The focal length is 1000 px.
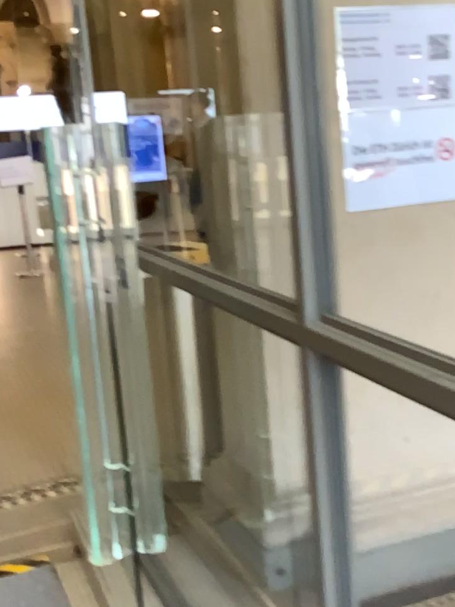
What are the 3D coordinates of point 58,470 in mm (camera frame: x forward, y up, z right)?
(4654, -765, -772)

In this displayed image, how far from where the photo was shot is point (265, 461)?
3560 millimetres

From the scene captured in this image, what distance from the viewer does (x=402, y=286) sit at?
3181mm

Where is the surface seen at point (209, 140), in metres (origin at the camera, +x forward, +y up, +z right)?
(3.35, 0.54, -0.06)

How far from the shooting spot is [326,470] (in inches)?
68.7

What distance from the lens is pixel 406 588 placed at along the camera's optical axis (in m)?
3.20

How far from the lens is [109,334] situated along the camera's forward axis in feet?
8.66

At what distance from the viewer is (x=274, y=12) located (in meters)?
1.68

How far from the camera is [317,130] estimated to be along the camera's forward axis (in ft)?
5.41

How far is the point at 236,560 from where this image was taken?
138 inches

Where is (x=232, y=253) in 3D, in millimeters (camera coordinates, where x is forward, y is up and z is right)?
(3392, 169, 18)

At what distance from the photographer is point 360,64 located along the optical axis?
3.02 m
